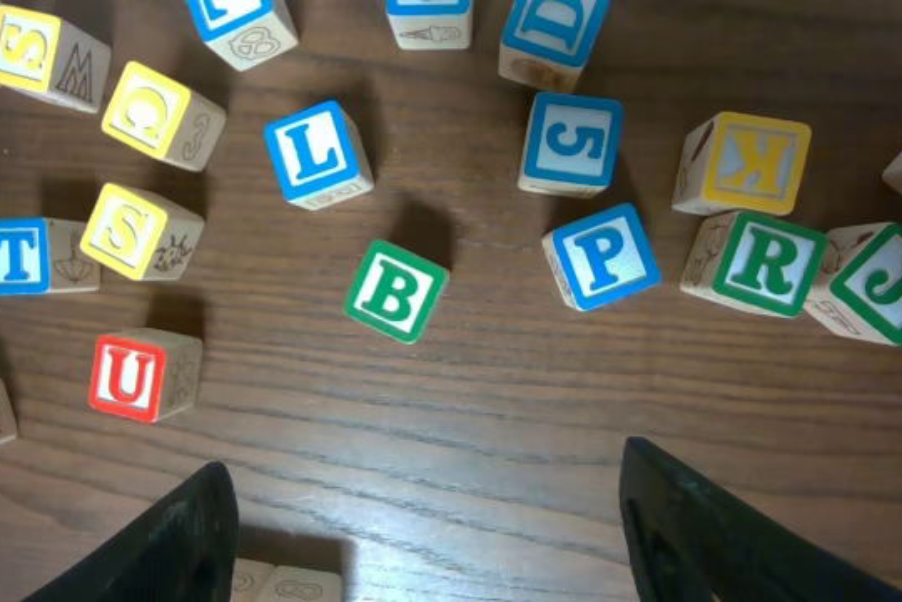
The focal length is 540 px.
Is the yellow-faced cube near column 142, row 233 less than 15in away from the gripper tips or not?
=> Yes.
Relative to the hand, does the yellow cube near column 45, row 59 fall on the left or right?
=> Left.
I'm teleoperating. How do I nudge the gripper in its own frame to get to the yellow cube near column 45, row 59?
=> Left: 5.7in; up: 2.7in; forward: 6.3in.
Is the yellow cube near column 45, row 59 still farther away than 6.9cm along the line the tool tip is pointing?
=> Yes.
